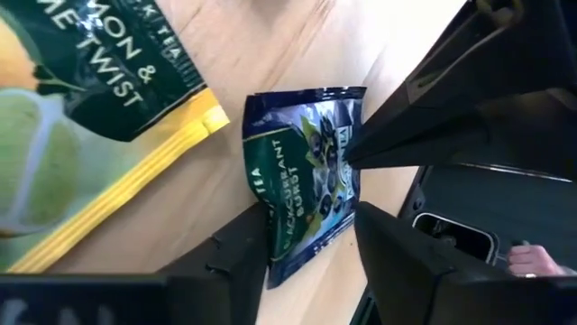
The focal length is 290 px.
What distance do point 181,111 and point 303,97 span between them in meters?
0.046

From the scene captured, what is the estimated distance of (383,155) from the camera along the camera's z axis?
0.122 metres

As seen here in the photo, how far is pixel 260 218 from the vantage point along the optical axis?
8.8 centimetres

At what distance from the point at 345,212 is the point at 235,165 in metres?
0.061

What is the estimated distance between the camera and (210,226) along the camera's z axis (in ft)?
0.320

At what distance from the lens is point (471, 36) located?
89 millimetres

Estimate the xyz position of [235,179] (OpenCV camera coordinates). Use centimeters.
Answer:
(-1.9, 0.5, 10.2)

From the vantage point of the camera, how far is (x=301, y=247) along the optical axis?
11.7cm

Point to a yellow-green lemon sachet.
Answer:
[82, 127]

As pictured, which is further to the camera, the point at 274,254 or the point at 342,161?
the point at 342,161

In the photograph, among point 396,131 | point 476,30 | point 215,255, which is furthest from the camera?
point 396,131

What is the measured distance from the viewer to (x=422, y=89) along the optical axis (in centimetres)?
10.0

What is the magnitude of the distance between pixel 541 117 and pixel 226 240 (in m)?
0.105

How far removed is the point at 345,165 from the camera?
132 mm

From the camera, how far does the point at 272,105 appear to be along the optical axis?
0.100m

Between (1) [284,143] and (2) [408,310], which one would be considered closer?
(2) [408,310]

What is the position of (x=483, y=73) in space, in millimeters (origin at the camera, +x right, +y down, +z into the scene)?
(59, -28, 88)
